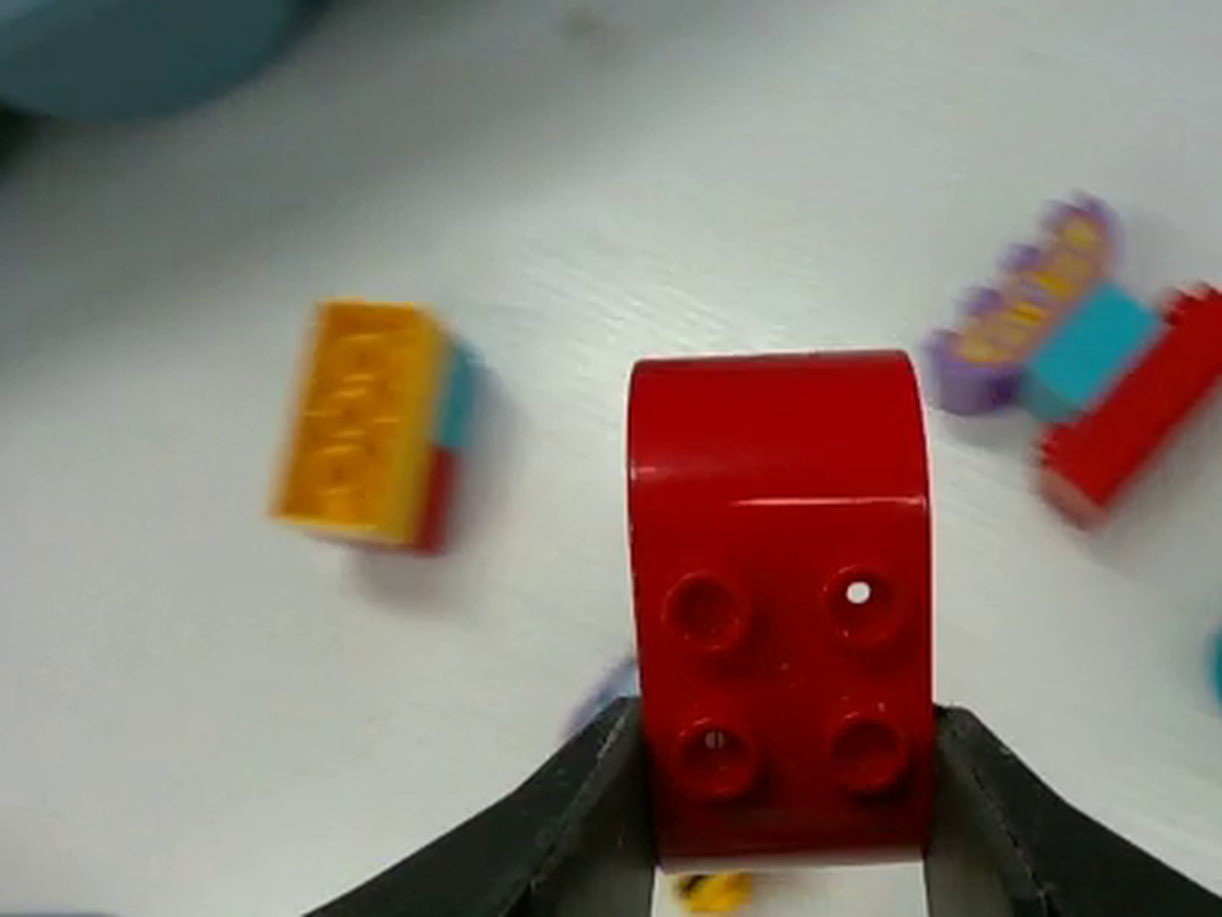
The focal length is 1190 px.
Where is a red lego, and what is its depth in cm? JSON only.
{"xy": [773, 601], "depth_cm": 12.4}
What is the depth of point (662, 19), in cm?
36.8
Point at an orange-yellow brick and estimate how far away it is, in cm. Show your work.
Location: (375, 423)
Opposite edges: (342, 535), (382, 306)
Size in the image = sqrt((382 - 342)**2 + (535 - 306)**2) = 232 px
Actual size ~ 6.3 cm
Depth = focal length * actual size / size in the image = 1190 * 6.3 / 232 = 32.3 cm
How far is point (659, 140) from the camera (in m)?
0.36
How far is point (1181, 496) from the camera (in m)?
0.32
